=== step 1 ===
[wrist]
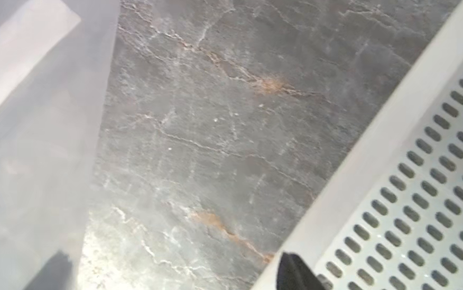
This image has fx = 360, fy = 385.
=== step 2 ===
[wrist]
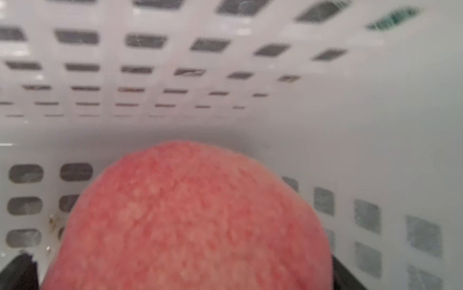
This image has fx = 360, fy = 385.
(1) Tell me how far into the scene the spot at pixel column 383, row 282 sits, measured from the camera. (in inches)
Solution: 4.1
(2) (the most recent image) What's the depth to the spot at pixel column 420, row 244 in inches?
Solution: 3.6
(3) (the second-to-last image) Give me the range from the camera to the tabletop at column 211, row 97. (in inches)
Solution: 10.5
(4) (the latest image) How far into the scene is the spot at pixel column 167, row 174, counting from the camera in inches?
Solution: 3.1
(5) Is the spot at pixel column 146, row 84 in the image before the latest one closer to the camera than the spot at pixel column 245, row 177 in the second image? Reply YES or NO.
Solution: NO
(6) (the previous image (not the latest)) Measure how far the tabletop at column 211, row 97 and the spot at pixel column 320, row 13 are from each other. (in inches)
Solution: 3.9
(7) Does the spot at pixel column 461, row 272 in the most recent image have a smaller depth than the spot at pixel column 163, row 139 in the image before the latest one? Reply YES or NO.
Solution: YES
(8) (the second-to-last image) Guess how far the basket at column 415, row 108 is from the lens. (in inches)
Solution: 6.4
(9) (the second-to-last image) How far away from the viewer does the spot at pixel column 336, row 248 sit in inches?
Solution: 10.3
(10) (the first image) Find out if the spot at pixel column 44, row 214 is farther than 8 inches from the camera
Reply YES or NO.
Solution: YES
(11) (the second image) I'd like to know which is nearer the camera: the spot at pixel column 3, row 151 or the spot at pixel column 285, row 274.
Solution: spot at pixel column 285, row 274
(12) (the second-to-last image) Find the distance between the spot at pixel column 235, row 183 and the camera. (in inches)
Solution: 10.5
